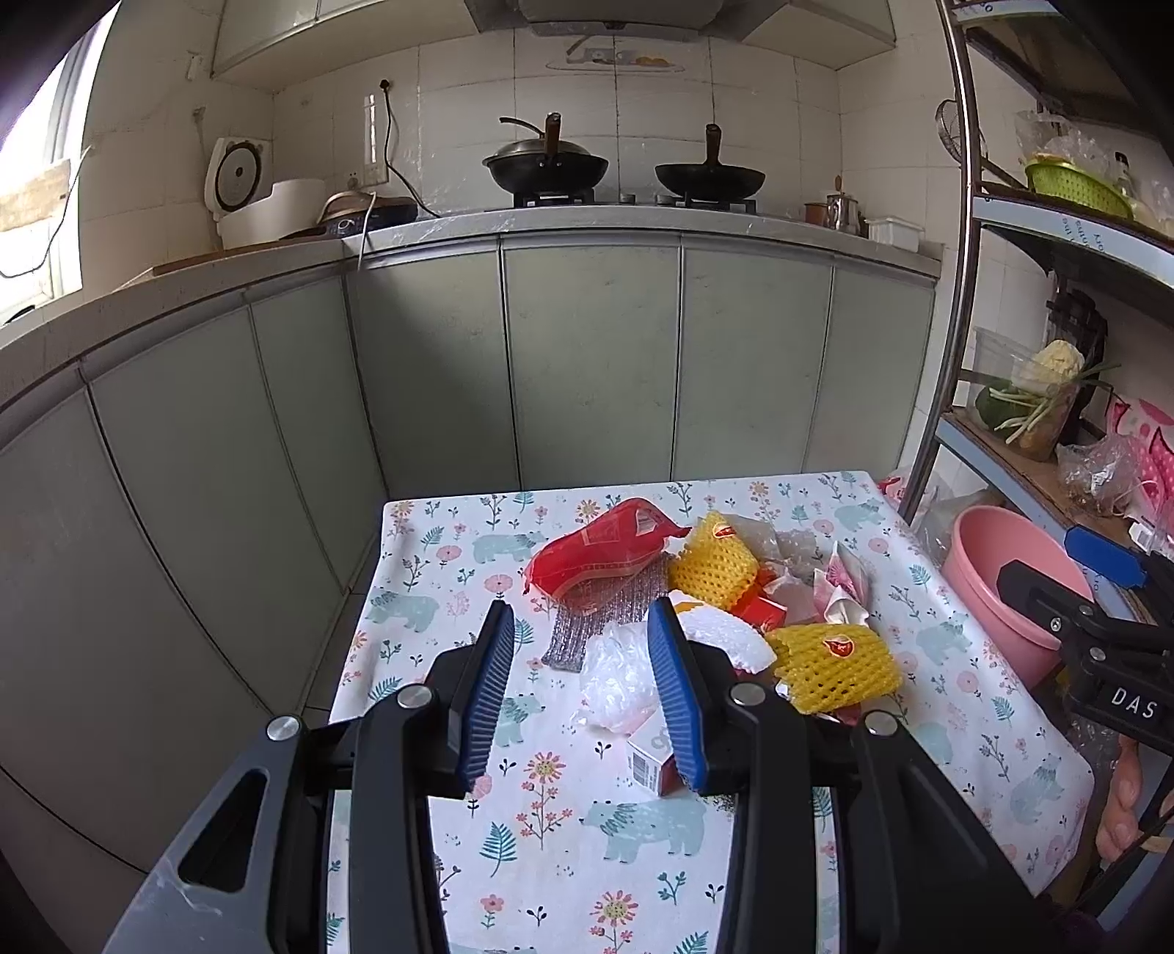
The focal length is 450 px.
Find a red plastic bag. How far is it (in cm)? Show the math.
Position in the image: (625, 538)
Edge pixels: (549, 596), (655, 507)
Span in pixels = √((655 − 549)² + (596 − 507)²) = 138 px
True span ≈ 9.4 cm
Depth = focal length × true span / span in pixels = 450 × 9.4 / 138 = 30.7 cm
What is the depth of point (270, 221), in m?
0.806
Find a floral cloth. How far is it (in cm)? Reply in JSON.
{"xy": [560, 856], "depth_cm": 17.6}
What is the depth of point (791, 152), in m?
1.118
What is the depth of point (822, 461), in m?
1.182
